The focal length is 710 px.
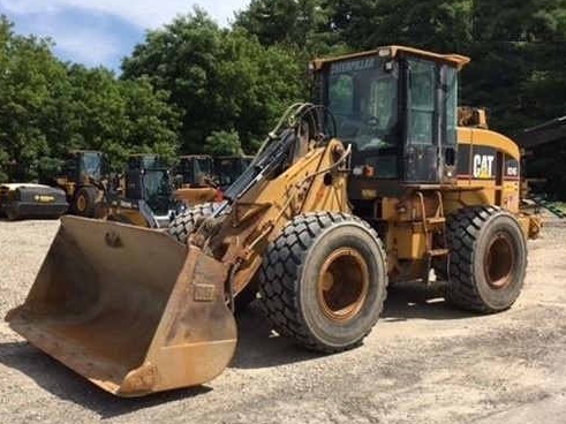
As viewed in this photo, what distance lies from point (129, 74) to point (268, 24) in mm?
10667

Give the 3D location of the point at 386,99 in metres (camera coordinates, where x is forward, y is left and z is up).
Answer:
(6.66, -0.97, 1.05)

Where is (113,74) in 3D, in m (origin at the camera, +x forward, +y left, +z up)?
(28.58, 6.93, 5.63)

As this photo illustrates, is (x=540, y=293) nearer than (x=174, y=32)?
Yes

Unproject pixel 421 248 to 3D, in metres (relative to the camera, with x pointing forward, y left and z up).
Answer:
(6.80, -1.31, -0.35)

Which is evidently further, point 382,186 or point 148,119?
point 148,119

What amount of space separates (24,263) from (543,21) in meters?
23.5

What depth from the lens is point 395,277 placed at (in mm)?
6950

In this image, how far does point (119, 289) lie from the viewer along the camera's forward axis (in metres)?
5.44

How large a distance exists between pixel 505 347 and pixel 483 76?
2599 centimetres

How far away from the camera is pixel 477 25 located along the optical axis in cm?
3038

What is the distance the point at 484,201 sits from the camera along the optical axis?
765cm

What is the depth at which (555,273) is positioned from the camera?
974 cm

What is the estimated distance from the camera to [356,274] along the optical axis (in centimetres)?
569

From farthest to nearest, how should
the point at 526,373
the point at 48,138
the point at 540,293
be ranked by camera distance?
the point at 48,138, the point at 540,293, the point at 526,373

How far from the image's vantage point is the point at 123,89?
27.5 metres

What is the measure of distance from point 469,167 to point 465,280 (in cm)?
127

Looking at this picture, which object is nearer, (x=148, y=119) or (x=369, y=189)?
(x=369, y=189)

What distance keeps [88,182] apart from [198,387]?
17457mm

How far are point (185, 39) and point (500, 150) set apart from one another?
24053mm

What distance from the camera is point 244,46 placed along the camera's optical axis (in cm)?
3121

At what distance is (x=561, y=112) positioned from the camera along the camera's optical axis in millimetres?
26702

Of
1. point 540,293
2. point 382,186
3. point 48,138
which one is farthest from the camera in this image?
point 48,138
